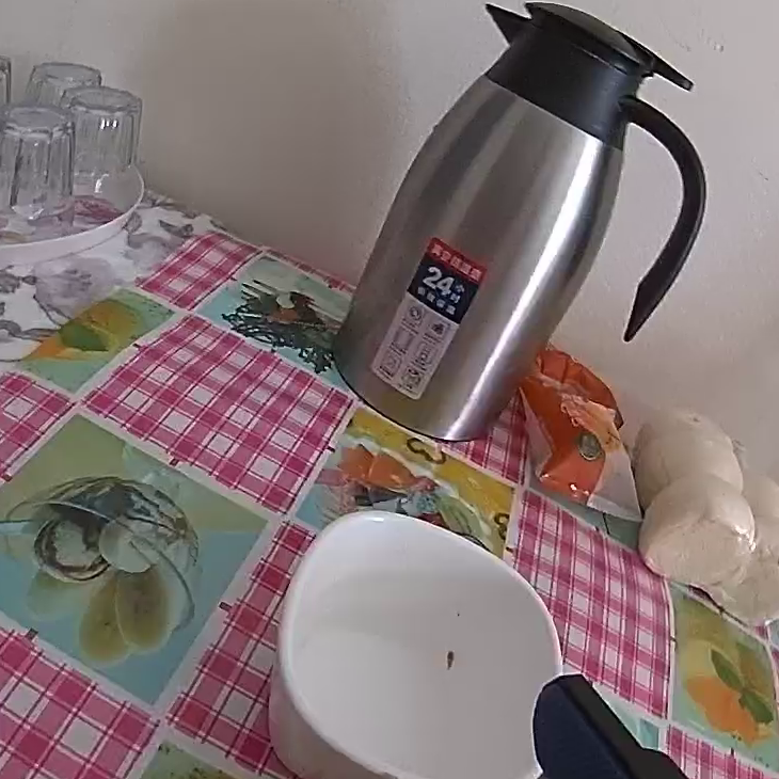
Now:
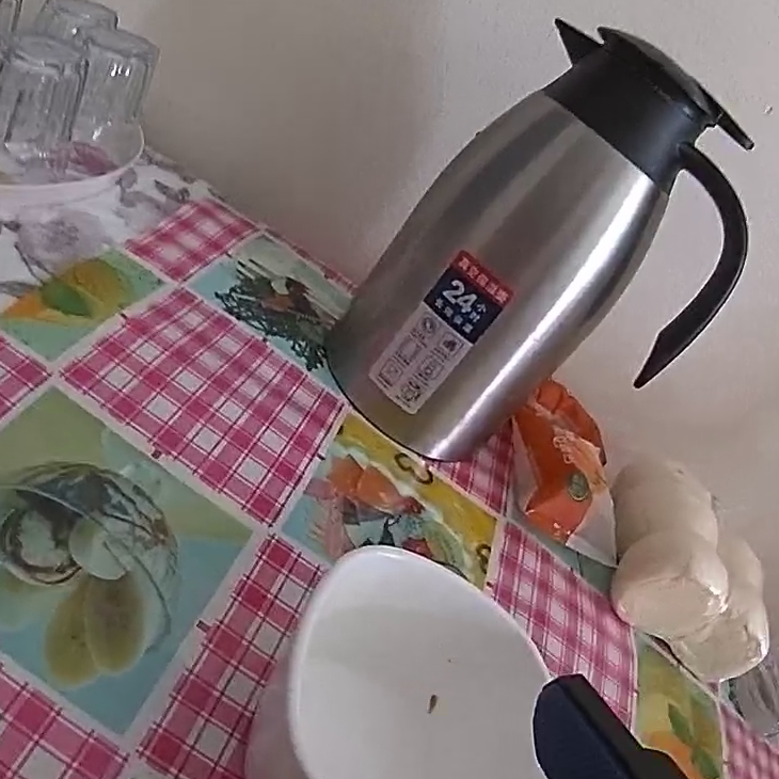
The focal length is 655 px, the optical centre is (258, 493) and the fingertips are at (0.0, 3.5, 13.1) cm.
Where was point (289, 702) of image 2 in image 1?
[285, 665]
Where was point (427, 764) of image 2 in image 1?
[447, 714]
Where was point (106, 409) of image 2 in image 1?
[125, 428]
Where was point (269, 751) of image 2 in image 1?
[279, 711]
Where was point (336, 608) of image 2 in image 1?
[330, 577]
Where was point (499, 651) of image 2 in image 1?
[505, 602]
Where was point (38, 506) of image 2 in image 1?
[70, 516]
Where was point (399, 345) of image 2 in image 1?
[393, 336]
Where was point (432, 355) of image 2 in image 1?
[424, 341]
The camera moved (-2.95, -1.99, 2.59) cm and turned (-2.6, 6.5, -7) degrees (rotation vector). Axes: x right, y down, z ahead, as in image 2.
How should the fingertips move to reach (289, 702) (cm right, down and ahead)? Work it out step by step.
Same point in image 1: (285, 665)
Lens distortion: small
Without the rotation = (285, 665) rotated by (2.6, -6.5, 7) degrees = (192, 632)
Shift in x = 192 − 289 = -97 px
Pixels from centre = 192 − 258 = -66 px
Depth = (focal length × move right − pixels from centre × move ahead) / shift = (655 × (-2.95) − (-66) × 2.59) / (-97) = (-1932.25 − (-170.94)) / (-97) = -1761.31 / (-97) = 18.2 cm
Right of the camera ≈ 0.9 cm
Down from the camera ≈ 6.0 cm
From the fingertips = (right, down, depth) − fingertips = (0.9, 6.0, 18.2) − (0.0, 3.5, 13.1) = (0.9, 2.5, 5.1) cm
Is that point where the fingertips would close? no
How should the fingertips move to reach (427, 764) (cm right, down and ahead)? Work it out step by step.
Same point in image 1: (447, 714)
Lens distortion: large, but it mostly cancels out here
Without the rotation = (447, 714) rotated by (2.6, -6.5, 7) degrees = (342, 693)
Shift in x = 342 − 427 = -85 px
Pixels from centre = 342 − 258 = 84 px
Depth = (focal length × move right − pixels from centre × move ahead) / shift = (655 × (-2.95) − 84 × 2.59) / (-85) = (-1932.25 − 217.56) / (-85) = -2149.81 / (-85) = 25.3 cm
Right of the camera ≈ 7.1 cm
Down from the camera ≈ 11.4 cm
From the fingertips = (right, down, depth) − fingertips = (7.1, 11.4, 25.3) − (0.0, 3.5, 13.1) = (7.1, 7.9, 12.2) cm
Is that point where the fingertips would close? no
